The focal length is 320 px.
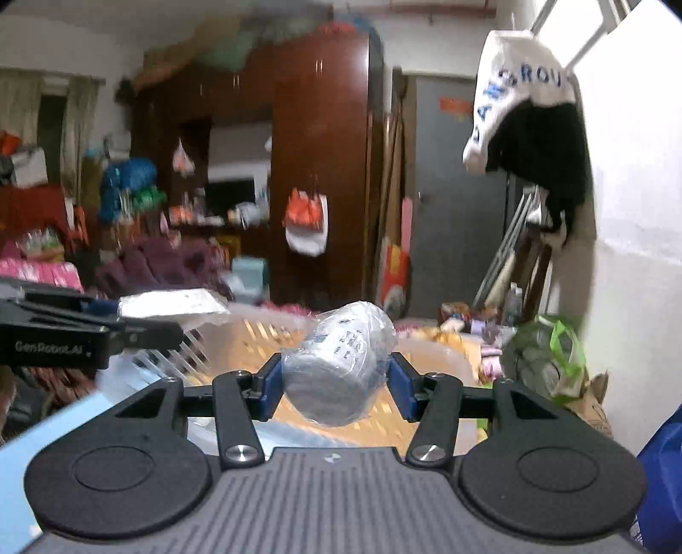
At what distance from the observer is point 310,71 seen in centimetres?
205.2

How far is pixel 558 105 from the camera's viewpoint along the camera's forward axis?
2.748 ft

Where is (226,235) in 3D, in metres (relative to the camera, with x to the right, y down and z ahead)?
(-1.003, -0.437, 2.650)

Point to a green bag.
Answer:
(550, 362)

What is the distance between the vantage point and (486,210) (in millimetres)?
2312

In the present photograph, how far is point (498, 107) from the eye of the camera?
813 millimetres

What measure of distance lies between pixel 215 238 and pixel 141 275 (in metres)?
1.930

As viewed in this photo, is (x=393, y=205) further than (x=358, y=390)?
Yes

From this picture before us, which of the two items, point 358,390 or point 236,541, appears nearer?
point 236,541

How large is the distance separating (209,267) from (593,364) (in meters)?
1.369

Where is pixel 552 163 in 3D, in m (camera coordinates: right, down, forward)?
(0.733, -0.421, 0.866)

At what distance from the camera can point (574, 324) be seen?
937 millimetres

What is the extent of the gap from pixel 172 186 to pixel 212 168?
512 millimetres

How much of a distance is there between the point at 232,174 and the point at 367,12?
82.81 inches

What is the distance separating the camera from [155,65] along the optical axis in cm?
236.6

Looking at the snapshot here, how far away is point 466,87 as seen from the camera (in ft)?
6.745

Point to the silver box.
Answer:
(171, 305)

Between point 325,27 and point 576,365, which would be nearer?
point 576,365

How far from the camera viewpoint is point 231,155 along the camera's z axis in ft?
9.525
